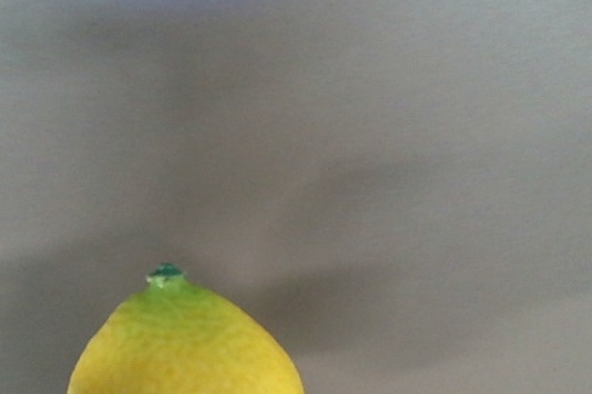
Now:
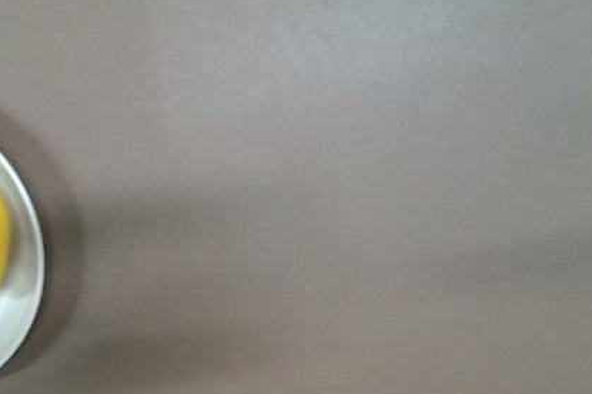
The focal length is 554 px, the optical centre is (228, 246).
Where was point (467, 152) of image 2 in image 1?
[433, 171]
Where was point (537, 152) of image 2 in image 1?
[573, 162]
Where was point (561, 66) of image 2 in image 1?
out of view
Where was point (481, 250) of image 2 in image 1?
[461, 322]
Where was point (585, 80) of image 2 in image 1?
out of view
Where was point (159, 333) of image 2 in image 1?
out of view
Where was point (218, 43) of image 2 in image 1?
out of view
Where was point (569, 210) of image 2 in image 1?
out of view
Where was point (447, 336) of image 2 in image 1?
out of view
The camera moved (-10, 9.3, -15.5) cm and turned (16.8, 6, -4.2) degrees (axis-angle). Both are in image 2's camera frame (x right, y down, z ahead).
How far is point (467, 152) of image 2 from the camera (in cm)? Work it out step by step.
In image 1: (433, 171)
Lens distortion: small
Without the rotation = (433, 171) rotated by (-16.8, -6, 4.2) degrees = (369, 347)
Disparity in y = 347 − 152 = 195 px
Pixels from centre = 347 − 246 = 101 px
Depth = (focal length × move down − pixels from centre × move ahead) / disparity = (554 × 9.3 − 101 × (-15.5)) / 195 = (5152.2 − (-1565.5)) / 195 = 6717.7 / 195 = 34.4 cm
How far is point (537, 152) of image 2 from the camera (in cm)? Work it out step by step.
In image 1: (573, 162)
Lens distortion: small
Without the rotation = (573, 162) rotated by (-16.8, -6, 4.2) degrees = (498, 348)
Disparity in y = 348 − 152 = 196 px
Pixels from centre = 348 − 246 = 102 px
Depth = (focal length × move down − pixels from centre × move ahead) / disparity = (554 × 9.3 − 102 × (-15.5)) / 196 = (5152.2 − (-1581)) / 196 = 6733.2 / 196 = 34.4 cm
